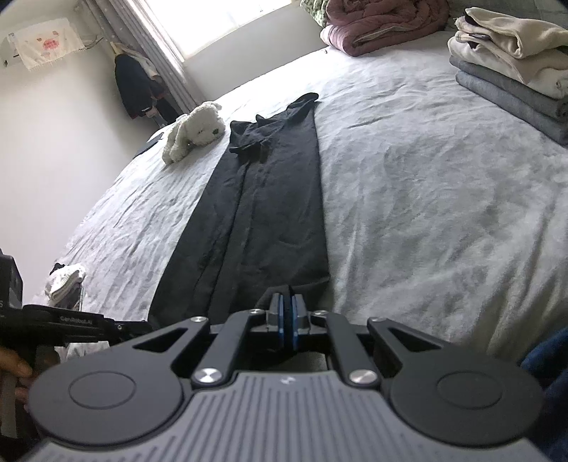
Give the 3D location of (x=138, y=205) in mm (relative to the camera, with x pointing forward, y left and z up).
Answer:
(677, 427, 91)

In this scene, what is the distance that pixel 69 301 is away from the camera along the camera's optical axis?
0.490 metres

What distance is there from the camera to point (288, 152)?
16.34 inches

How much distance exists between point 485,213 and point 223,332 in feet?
0.724

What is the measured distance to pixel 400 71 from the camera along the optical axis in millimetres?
496

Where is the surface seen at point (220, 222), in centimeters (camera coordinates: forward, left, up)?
(36.7, 9.2, 2.0)

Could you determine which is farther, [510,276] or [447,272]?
[447,272]

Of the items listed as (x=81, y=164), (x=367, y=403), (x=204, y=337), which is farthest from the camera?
(x=81, y=164)

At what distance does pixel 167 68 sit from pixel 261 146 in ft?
8.430

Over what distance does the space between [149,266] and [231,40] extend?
2.631 metres

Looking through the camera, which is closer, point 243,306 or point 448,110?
point 243,306

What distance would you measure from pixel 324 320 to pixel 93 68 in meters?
3.117

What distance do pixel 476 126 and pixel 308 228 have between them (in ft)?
0.856

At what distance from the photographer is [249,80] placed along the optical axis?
2339 mm

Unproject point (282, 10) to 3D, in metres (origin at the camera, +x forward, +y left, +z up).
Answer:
(1.822, 0.033, 2.142)

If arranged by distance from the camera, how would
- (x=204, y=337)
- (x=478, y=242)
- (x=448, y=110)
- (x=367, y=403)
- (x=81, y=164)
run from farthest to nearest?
(x=81, y=164) > (x=448, y=110) > (x=478, y=242) > (x=204, y=337) > (x=367, y=403)

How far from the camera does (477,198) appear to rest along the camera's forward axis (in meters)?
0.191

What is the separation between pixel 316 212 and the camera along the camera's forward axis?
0.918ft

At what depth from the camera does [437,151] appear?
258 millimetres

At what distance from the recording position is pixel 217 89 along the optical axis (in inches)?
95.31

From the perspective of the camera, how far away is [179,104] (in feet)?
7.910

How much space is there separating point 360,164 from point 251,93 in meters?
1.001

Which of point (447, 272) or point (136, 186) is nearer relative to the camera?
point (447, 272)
